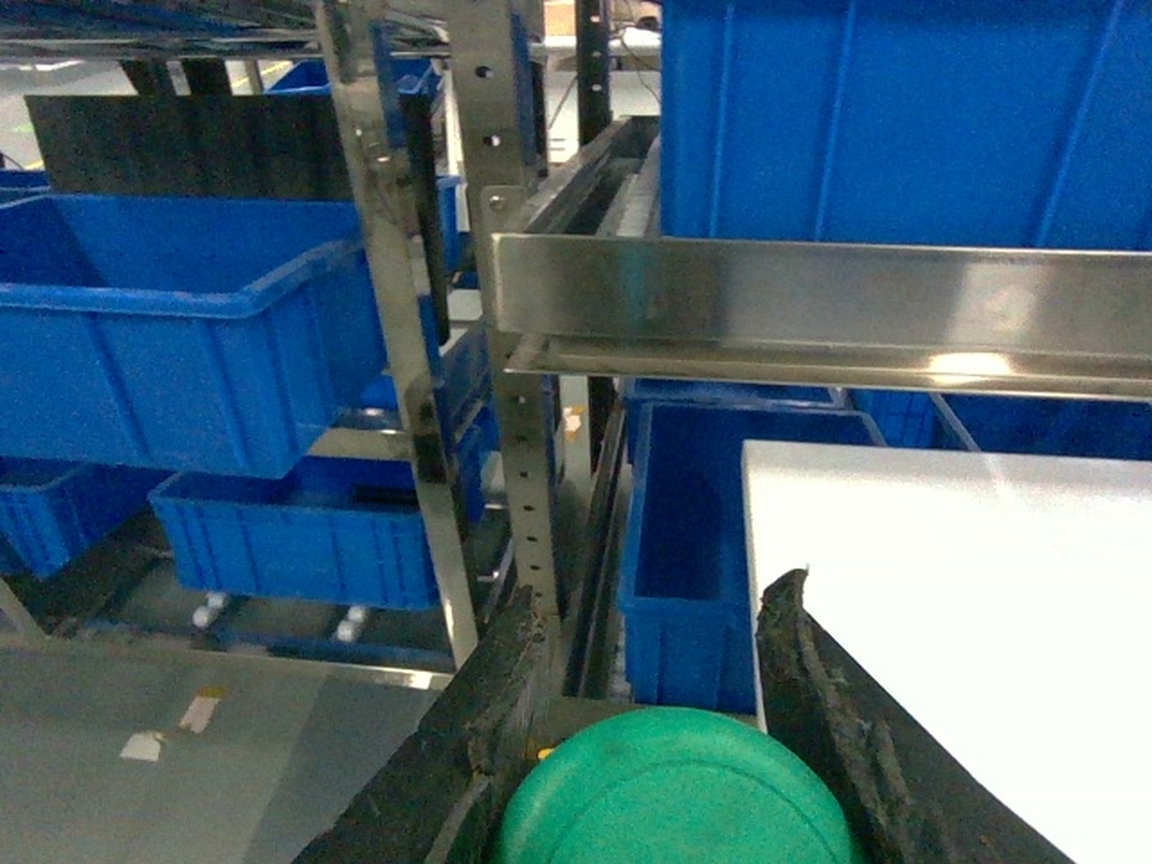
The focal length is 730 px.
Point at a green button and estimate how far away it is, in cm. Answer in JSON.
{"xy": [677, 794], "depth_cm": 6.8}
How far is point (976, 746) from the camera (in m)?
0.38
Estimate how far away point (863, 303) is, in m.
0.47
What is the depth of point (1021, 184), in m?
0.44
